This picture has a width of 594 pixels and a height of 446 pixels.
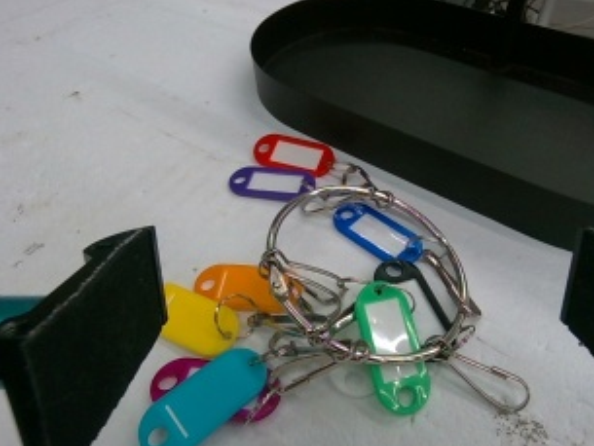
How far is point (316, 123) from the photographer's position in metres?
0.247

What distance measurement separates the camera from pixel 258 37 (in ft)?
0.967

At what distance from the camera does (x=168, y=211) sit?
224 millimetres

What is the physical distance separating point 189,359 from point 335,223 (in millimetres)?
92

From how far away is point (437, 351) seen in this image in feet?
0.503

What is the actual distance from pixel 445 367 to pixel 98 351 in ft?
0.433

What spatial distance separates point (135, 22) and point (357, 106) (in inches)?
9.33

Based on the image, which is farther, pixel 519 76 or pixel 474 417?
pixel 519 76

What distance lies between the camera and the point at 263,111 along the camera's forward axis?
10.94 inches

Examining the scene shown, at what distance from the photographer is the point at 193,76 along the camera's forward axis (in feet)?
1.028

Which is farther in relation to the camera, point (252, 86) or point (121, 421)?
point (252, 86)

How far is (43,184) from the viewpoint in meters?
0.245

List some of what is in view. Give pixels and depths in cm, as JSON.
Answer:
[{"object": "black tray", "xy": [491, 119], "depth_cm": 26.0}]

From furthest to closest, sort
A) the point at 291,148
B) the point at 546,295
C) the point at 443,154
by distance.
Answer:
the point at 291,148 > the point at 443,154 > the point at 546,295

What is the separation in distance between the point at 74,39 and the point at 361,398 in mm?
375

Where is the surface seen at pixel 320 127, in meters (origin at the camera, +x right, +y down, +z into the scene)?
(0.014, -0.056, 0.247)

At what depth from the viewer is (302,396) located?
15.6 cm

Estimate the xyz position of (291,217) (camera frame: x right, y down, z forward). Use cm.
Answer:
(-0.3, -0.3, 21.6)
